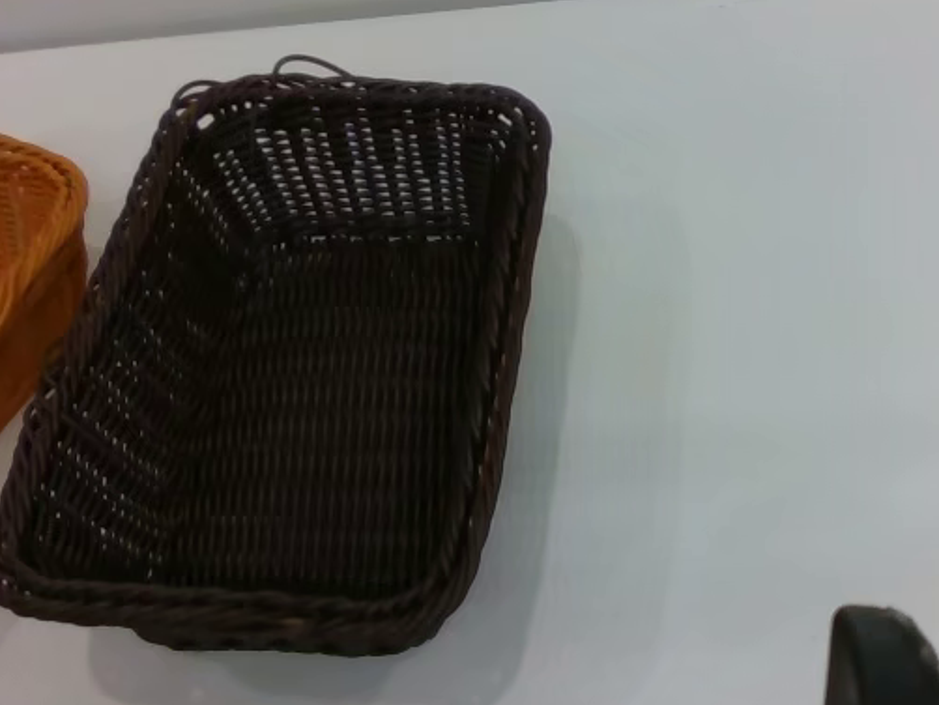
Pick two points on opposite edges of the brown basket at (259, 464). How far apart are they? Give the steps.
Actual size: about 20.5 cm
Edge pixels: (74, 326), (510, 394)
Size in pixels = sqrt((510 - 74)^2 + (394 - 326)^2) = 441 px
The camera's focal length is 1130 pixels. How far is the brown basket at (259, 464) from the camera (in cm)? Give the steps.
Distance = focal length * actual size / size in pixels = 1130 * 20.5 / 441 = 52.5 cm
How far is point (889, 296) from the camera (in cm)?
57.5
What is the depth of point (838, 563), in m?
0.499
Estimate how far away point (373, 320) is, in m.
0.598
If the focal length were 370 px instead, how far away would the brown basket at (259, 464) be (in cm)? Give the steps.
Distance = focal length * actual size / size in pixels = 370 * 20.5 / 441 = 17.2 cm
